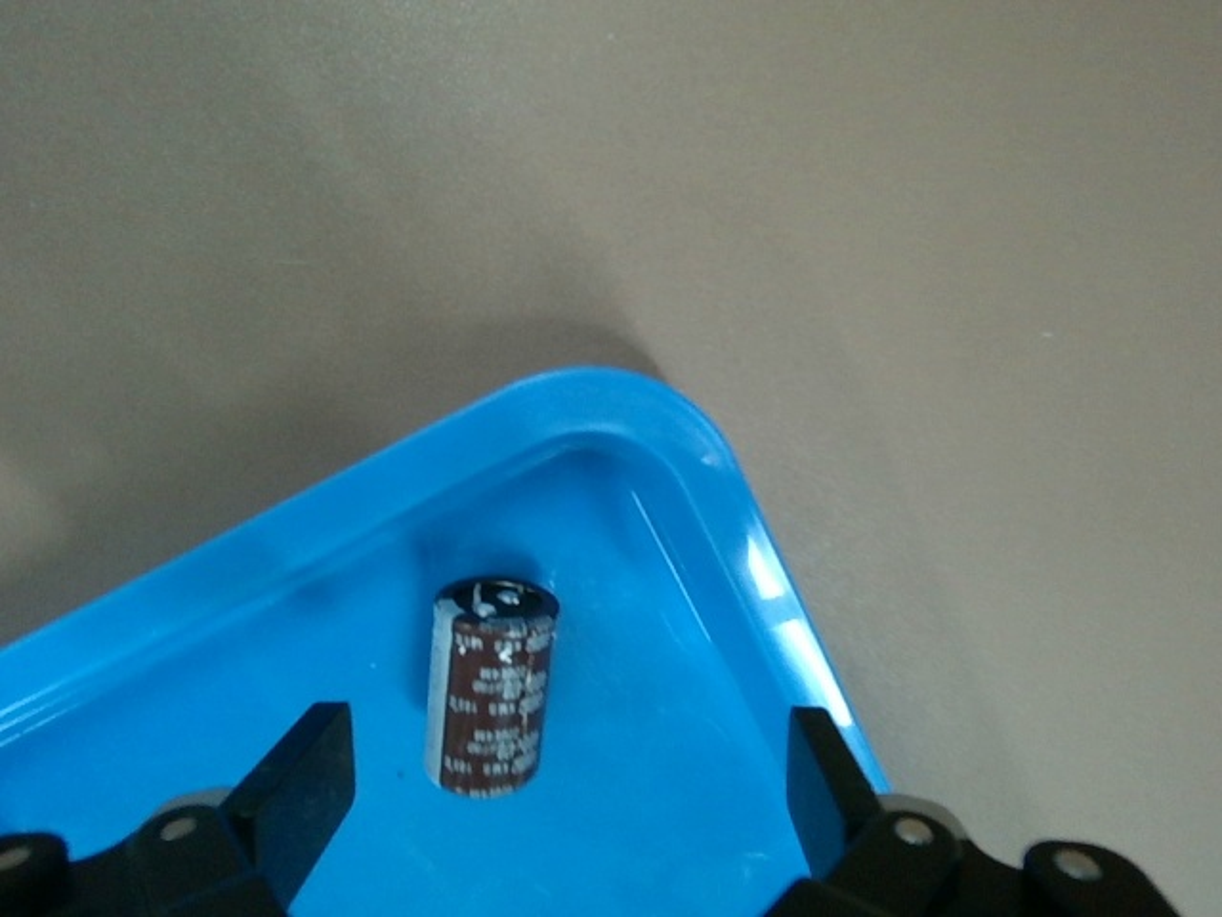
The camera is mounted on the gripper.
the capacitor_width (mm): 27
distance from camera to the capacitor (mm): 169
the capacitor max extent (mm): 52
